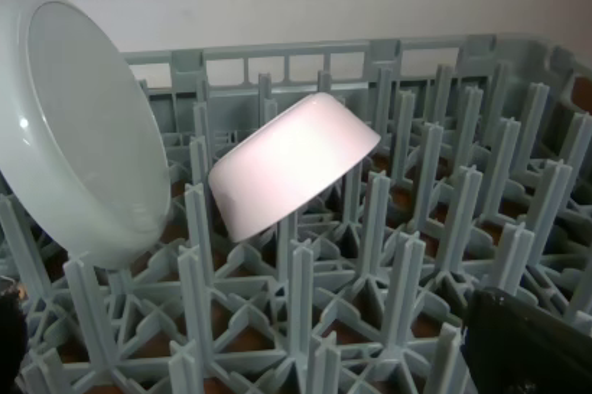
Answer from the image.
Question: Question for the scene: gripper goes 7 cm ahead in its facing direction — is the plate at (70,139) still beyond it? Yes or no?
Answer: Yes

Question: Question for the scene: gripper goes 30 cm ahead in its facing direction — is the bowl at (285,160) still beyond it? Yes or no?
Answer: No

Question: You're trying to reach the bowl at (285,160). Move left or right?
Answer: Right

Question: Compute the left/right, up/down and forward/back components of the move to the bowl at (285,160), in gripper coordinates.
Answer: Right: 2.1 cm, down: 5.2 cm and forward: 16.6 cm

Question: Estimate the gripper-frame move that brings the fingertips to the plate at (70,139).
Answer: Left: 9.1 cm, down: 3.0 cm and forward: 14.7 cm

